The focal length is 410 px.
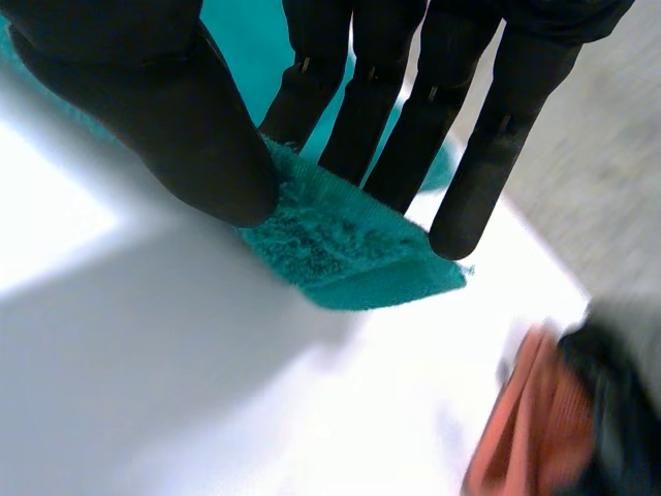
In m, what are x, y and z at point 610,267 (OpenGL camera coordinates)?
(0.352, -0.028, -0.500)

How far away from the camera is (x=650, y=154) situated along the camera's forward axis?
1.436ft

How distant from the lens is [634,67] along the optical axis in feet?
1.37

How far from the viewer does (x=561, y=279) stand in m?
0.49

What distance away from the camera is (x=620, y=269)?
1.623ft

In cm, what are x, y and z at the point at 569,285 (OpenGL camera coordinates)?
(29.6, -5.0, -49.3)

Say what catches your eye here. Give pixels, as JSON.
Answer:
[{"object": "towel", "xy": [341, 243]}]

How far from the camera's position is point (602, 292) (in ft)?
1.69

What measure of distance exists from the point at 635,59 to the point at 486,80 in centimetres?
14.7

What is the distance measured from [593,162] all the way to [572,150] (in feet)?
0.09

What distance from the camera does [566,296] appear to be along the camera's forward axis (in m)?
0.47

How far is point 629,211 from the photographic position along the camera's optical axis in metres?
0.47

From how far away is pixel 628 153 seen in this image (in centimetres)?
44.8

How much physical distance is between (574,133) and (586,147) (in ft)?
0.07

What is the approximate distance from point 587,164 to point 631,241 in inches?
4.16
